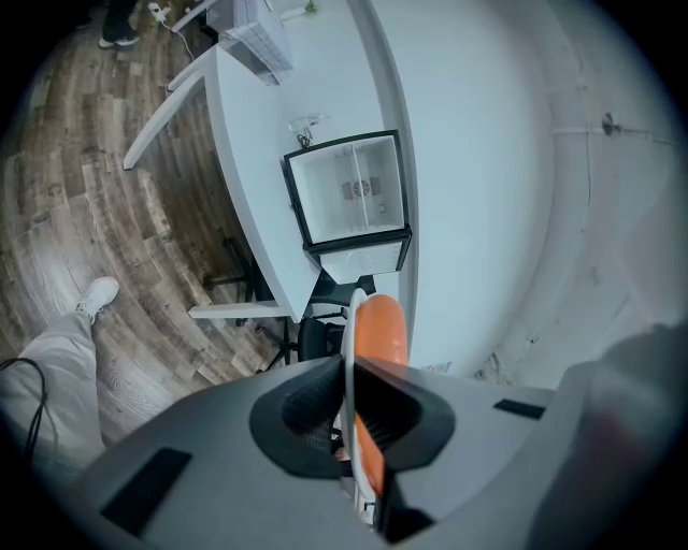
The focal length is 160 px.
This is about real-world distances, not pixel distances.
Between pixel (213, 301) and pixel (218, 343), the distance is 11.2 inches.
In camera coordinates, pixel (409, 170) has a depth of 41.7 inches.
Pixel (436, 302) sits 62.4 inches from the camera.
The depth of pixel (431, 305) is 63.5 inches.
The distance between the lens and pixel (218, 343) is 34.7 inches.
The estimated distance from pixel (475, 344) to pixel (273, 276) is 113.8 inches.
Judging by eye, pixel (273, 276) is 19.7 inches from the camera.
